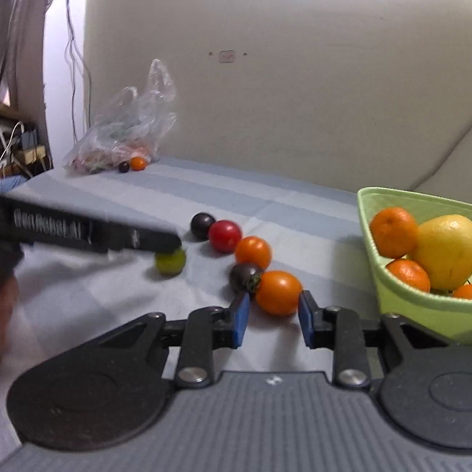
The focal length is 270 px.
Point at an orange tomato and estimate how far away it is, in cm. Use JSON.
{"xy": [253, 249], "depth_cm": 19.8}
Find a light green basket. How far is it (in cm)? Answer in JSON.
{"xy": [469, 321], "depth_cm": 11.6}
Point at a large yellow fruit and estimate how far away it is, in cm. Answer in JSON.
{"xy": [449, 249], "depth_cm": 15.8}
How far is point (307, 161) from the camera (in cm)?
43.8
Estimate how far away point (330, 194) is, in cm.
39.7
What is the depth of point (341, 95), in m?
0.365
